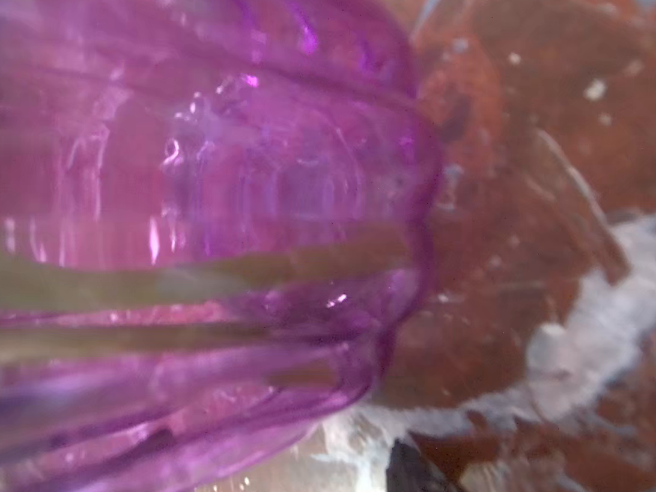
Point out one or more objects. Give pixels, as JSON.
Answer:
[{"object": "purple-to-blue glass vase", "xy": [150, 148]}]

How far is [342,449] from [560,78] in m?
0.093

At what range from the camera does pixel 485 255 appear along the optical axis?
0.089m

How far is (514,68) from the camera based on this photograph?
0.084 m

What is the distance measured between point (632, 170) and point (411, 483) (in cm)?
6.6

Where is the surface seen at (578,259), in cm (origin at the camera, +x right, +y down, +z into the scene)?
(4.5, 0.2, 8.1)

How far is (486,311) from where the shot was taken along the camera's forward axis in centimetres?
9.0

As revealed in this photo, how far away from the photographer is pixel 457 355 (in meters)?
0.093

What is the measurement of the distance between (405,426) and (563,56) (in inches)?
3.13

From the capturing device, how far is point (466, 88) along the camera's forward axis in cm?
8.9

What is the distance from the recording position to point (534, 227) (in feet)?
0.277

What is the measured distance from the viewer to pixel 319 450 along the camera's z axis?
114 mm

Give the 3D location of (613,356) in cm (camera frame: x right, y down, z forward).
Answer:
(4.9, 1.8, 8.0)

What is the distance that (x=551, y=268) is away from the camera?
0.274 feet
